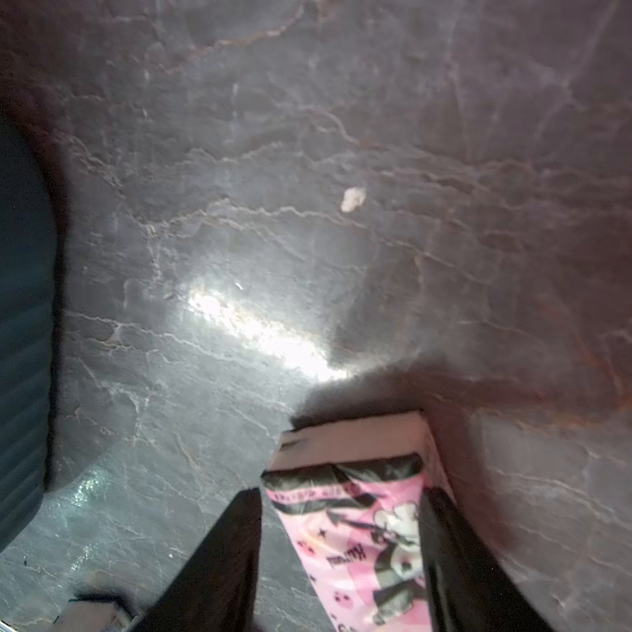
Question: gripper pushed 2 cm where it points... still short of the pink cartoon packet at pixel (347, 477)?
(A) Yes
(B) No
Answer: (B)

